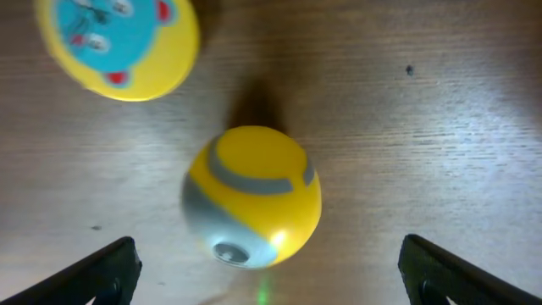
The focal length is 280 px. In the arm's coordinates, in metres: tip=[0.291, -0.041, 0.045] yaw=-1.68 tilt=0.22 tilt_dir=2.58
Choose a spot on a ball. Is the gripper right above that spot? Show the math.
Ball: at (251, 196)
Going straight down, the gripper lands at: (269, 246)
Error right in the picture ≈ -0.007 m
Error up in the picture ≈ 0.016 m
Picture right, in the arm's axes = (cos(yaw), sin(yaw)) = (cos(-1.68), sin(-1.68)) = (-0.109, -0.994)
Picture up, in the arm's axes = (-sin(yaw), cos(yaw)) = (0.994, -0.109)
Move = error right × picture right + error up × picture up = -0.007 × (-0.109, -0.994) + 0.016 × (0.994, -0.109) = (0.017, 0.005) m
New position = tip + move = (0.291, -0.041) + (0.017, 0.005) = (0.308, -0.036) m
Distance to move = √(0.017² + 0.005²) = 0.018 m
Lined up (within 0.02 m)? 0.018 < 0.02, so yes
